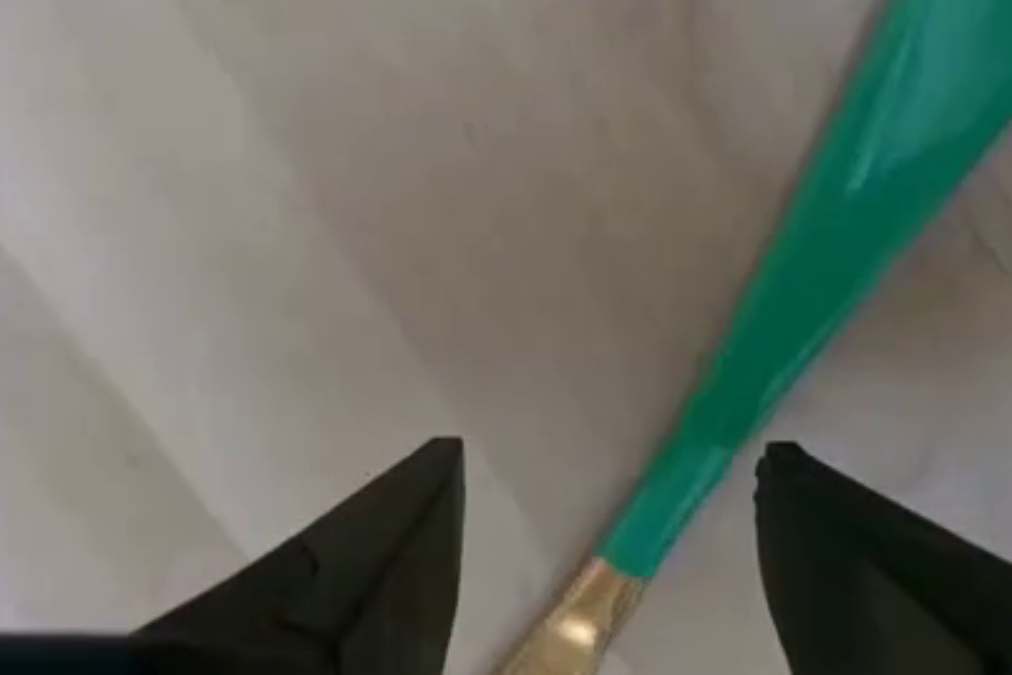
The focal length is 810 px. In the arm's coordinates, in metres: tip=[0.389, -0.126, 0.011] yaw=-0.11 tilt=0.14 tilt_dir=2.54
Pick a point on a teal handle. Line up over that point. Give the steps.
Teal handle: pixel (988, 8)
Going straight down, the gripper lands at: (618, 415)
Offset right in the picture ≈ 0.045 m
Offset up in the picture ≈ 0.058 m
Picture right, in the arm's axes = (cos(yaw), sin(yaw)) = (cos(-0.11), sin(-0.11)) = (0.994, -0.110)
Picture up, in the arm's axes = (-sin(yaw), cos(yaw)) = (0.110, 0.994)
Move = offset right × picture right + offset up × picture up = 0.045 × (0.994, -0.110) + 0.058 × (0.110, 0.994) = (0.051, 0.053) m
New position = tip + move = (0.389, -0.126) + (0.051, 0.053) = (0.440, -0.073) m
Distance to move = √(0.051² + 0.053²) = 0.074 m
Lined up to begin with (within 0.02 m)? 0.074 ≥ 0.02, so no
